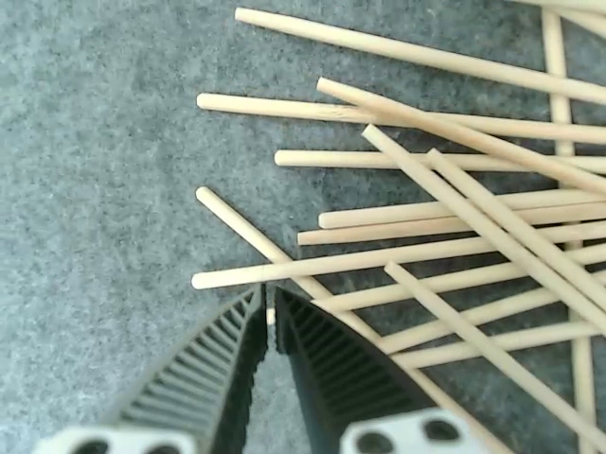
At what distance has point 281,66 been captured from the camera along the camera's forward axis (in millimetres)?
158

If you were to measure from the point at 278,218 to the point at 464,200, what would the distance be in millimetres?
65

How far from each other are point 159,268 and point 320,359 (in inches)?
3.45

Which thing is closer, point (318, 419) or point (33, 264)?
point (318, 419)

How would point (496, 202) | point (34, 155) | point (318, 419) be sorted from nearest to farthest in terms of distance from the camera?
point (318, 419)
point (496, 202)
point (34, 155)

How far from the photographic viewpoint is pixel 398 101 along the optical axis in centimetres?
15.5

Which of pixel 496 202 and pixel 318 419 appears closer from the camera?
pixel 318 419

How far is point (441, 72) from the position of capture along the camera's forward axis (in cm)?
15.4

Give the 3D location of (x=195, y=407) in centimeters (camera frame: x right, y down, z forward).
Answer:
(-2.0, 3.4, 8.2)

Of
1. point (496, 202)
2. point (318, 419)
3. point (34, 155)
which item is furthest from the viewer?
point (34, 155)

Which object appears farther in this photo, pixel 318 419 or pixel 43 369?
pixel 43 369

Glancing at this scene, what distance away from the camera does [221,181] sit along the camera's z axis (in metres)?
0.160

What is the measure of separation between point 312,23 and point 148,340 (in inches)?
5.20

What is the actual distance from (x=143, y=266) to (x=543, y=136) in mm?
150

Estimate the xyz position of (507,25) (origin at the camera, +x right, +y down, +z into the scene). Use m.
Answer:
(0.073, -0.072, 0.152)

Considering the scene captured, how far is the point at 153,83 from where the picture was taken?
16.1 centimetres

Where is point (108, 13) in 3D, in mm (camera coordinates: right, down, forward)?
(-73, -81, 161)

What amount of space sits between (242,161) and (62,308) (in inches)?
3.54

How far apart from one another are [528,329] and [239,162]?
120mm

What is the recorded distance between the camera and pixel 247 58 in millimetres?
159

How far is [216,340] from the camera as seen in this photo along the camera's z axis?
10.4 cm

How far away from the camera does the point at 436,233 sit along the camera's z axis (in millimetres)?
150

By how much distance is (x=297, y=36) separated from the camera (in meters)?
0.157
